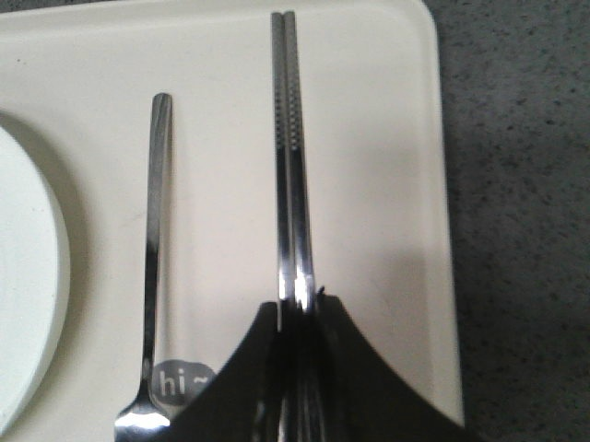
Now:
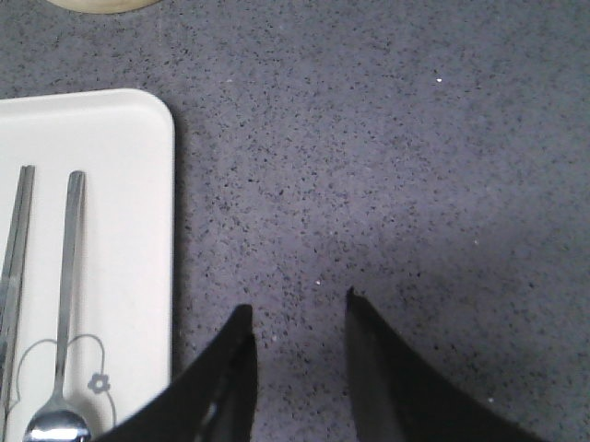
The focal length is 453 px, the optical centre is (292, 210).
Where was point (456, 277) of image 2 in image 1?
out of view
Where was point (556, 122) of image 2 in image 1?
out of view
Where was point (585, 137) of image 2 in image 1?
out of view
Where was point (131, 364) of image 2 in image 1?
hidden
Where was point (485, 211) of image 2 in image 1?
out of view
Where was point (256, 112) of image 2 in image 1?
[555, 12]
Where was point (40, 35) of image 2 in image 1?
out of view
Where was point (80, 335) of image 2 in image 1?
hidden
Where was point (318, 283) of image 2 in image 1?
out of view
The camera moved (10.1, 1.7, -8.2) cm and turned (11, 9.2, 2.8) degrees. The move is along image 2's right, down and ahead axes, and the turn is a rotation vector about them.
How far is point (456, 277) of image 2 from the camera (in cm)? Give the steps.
Same point in image 1: out of view, so can't triangulate
Depth ~ 26.3 cm
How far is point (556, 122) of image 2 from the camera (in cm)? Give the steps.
Same point in image 1: out of view, so can't triangulate
Depth ~ 30.1 cm
